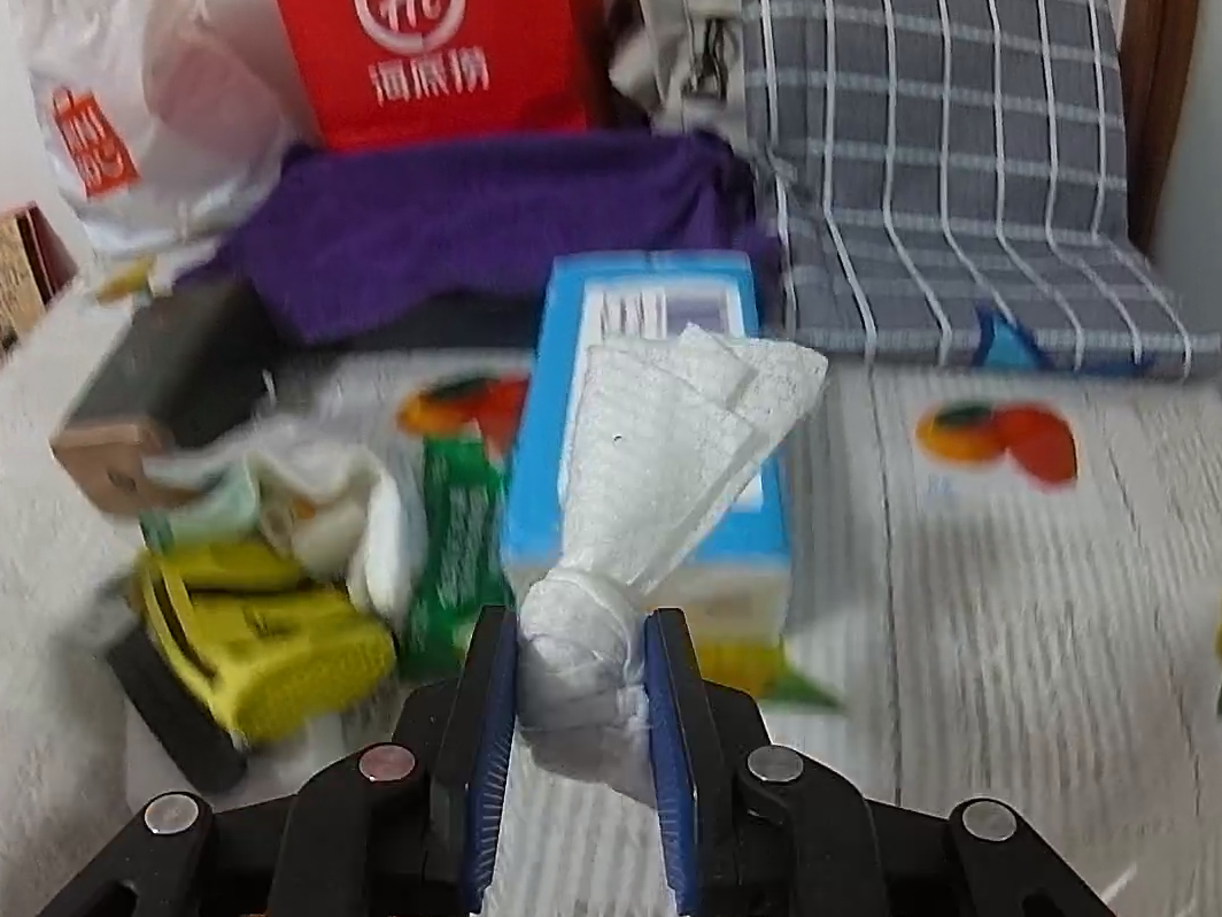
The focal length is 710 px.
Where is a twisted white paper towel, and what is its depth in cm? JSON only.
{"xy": [678, 421], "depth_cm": 12.1}
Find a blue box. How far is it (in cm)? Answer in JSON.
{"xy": [728, 587], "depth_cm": 21.2}
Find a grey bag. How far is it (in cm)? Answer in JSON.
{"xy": [678, 63], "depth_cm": 44.8}
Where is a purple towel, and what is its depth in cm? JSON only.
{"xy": [365, 234], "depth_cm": 46.9}
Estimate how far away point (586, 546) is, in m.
0.114
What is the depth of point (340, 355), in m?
0.383
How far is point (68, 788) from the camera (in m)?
0.214
